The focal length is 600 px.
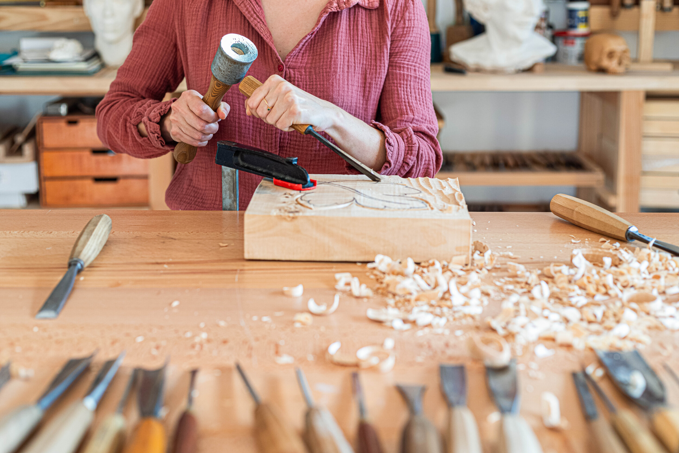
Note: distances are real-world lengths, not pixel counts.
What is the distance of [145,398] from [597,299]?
516 mm

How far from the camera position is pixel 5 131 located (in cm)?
237

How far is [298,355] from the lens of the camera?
0.59 meters

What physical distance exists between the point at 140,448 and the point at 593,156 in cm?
238

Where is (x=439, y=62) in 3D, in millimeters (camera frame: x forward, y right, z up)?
(2375, 398, 651)

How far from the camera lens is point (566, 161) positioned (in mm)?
2395

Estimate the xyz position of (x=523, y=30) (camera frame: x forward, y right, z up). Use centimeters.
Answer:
(205, 63, 67)

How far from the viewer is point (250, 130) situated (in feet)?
4.04

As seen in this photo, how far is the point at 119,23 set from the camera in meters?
2.15

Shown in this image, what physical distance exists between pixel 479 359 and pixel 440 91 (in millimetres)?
1799

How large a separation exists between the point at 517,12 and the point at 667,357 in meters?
1.67

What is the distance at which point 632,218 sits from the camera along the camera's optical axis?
102 cm

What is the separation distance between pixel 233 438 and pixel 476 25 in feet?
7.02

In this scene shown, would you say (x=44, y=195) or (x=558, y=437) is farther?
(x=44, y=195)

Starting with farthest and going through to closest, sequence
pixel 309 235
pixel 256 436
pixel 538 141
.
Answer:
pixel 538 141 → pixel 309 235 → pixel 256 436

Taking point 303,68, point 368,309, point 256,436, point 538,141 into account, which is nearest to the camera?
point 256,436

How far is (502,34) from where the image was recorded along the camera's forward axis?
2.08 m

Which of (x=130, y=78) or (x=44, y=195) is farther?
(x=44, y=195)

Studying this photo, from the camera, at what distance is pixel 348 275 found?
76 centimetres

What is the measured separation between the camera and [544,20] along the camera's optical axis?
2.29 meters

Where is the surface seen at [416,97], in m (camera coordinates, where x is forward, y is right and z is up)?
(1.25, 0.16, 0.27)

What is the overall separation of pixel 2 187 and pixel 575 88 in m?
2.07
